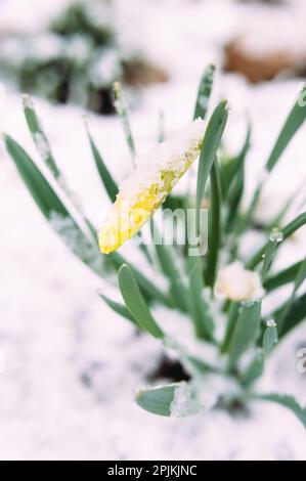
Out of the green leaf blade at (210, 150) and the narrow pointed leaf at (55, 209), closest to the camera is the green leaf blade.
